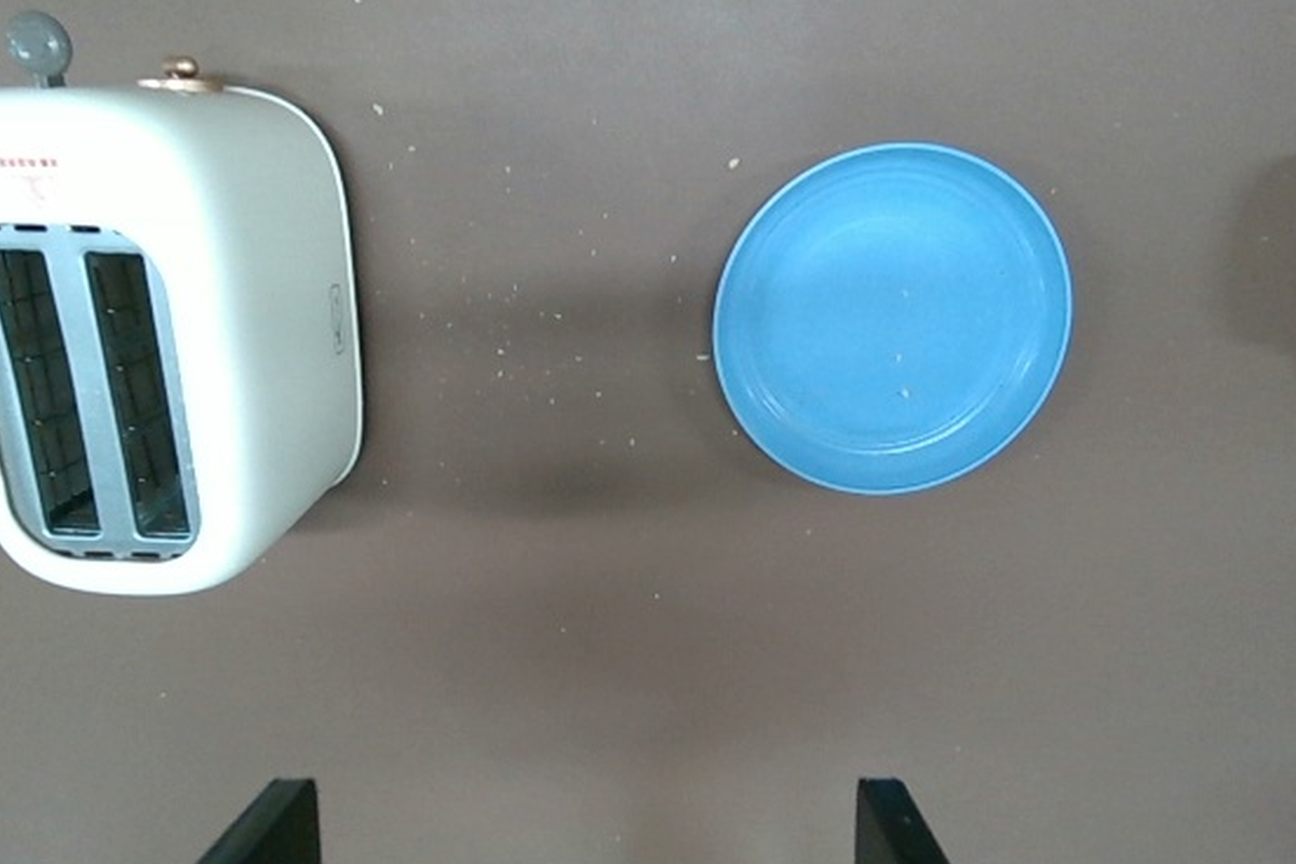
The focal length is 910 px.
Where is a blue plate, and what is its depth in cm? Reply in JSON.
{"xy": [893, 304], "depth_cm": 51.8}
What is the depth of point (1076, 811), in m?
0.645
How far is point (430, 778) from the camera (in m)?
0.650
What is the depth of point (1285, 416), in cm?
53.9
